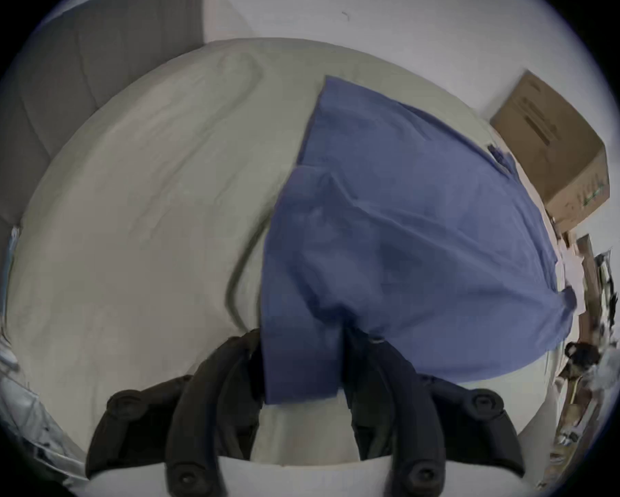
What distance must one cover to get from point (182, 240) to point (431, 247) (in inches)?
7.68

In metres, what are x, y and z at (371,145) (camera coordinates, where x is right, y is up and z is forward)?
(0.071, 0.117, 0.195)

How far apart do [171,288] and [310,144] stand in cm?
17.1

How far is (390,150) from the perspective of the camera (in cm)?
19.7

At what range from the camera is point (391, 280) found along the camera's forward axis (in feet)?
0.482

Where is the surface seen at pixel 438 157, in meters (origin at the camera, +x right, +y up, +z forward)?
(0.176, 0.124, 0.210)

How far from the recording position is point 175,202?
0.348ft

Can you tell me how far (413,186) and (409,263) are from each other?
0.292 feet

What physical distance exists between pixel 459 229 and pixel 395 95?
0.796 feet

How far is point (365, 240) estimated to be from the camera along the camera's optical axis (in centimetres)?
15.3

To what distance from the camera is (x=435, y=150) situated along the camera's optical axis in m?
0.213

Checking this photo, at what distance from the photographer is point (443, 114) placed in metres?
0.271

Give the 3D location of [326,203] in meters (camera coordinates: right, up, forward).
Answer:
(0.014, 0.038, 0.159)

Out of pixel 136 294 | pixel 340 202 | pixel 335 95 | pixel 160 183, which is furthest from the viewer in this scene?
pixel 335 95

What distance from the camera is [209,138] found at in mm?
131

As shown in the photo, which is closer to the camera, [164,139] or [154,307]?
[154,307]

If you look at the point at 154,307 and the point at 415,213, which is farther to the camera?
the point at 415,213

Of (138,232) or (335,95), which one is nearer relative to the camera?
(138,232)

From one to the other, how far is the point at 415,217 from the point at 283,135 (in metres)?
0.140

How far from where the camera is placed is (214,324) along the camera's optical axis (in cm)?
8.7

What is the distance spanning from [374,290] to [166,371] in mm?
148

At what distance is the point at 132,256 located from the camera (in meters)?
0.089

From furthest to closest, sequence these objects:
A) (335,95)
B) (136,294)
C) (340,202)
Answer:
(335,95) > (340,202) > (136,294)
